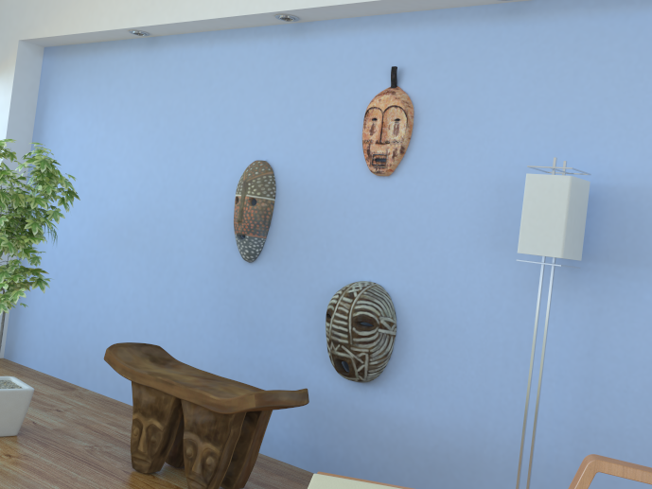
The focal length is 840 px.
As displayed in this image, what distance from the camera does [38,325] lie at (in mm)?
5578

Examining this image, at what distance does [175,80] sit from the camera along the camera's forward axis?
4870 mm

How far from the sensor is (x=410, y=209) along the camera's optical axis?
12.4 feet

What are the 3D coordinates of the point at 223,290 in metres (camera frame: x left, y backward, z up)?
(0.55, -4.49, -0.25)

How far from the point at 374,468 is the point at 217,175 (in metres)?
1.78

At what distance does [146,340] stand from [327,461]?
145 centimetres

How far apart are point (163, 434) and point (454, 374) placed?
4.17 ft

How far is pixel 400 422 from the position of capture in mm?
3747

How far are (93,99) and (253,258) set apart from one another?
1.83 m

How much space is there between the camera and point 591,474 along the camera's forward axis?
2.38 meters

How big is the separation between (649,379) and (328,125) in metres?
1.87

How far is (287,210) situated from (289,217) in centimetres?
4

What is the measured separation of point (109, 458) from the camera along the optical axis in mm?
3831

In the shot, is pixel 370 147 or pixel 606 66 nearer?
pixel 606 66

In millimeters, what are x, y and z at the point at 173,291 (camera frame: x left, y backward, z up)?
(865, -4746, -268)

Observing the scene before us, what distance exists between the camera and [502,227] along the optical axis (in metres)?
3.50

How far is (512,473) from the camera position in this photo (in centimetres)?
341

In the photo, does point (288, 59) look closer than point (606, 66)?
No

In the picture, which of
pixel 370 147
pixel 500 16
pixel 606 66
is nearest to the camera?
pixel 606 66

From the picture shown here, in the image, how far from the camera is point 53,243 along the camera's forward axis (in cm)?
554

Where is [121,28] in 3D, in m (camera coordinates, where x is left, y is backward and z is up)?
(1.22, -4.91, 1.29)

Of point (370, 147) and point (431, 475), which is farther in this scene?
point (370, 147)

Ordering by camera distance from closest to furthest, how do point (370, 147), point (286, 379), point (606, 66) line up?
point (606, 66) < point (370, 147) < point (286, 379)
